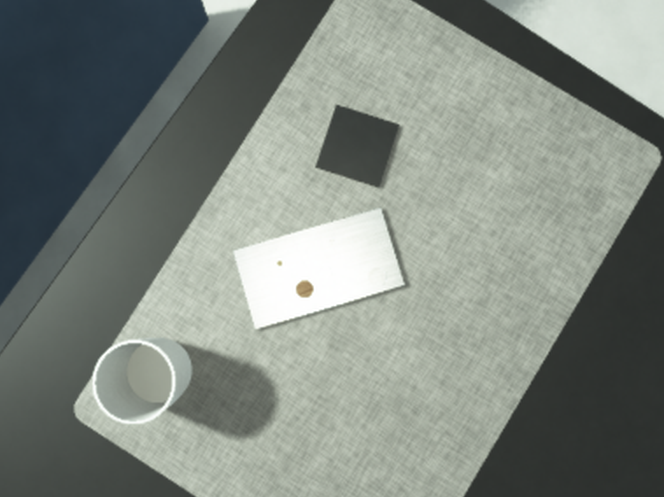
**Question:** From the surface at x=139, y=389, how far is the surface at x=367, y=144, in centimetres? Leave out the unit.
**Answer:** 34

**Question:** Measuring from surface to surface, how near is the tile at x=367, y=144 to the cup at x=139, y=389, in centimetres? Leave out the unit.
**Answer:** 23

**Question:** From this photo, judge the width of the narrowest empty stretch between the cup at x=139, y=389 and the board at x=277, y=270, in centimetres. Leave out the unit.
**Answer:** 7

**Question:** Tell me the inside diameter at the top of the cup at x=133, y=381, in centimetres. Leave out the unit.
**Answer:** 7

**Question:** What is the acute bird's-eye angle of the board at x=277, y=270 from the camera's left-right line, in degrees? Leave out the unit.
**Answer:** 17

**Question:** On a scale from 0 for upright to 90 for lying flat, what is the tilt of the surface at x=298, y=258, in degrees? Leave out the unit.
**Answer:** 90

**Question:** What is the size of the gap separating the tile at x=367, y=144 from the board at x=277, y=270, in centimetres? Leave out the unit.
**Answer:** 2

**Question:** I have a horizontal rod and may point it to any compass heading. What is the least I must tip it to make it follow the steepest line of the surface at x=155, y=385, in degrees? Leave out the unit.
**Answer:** 0

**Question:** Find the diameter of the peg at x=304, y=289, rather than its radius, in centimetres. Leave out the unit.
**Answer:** 2

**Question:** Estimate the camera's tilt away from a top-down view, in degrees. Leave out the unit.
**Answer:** 5

